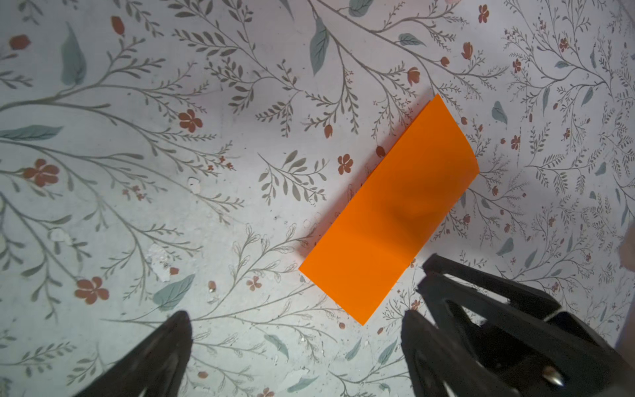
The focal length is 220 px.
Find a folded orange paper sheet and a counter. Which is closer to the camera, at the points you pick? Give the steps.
Folded orange paper sheet: pixel (388, 220), depth ≈ 21.4 cm
Counter: pixel (137, 172), depth ≈ 15.0 cm
Comparison: 15.0 < 21.4
Closer: counter
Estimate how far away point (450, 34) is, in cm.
21.8
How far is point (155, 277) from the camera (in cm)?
16.1
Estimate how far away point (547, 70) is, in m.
0.271
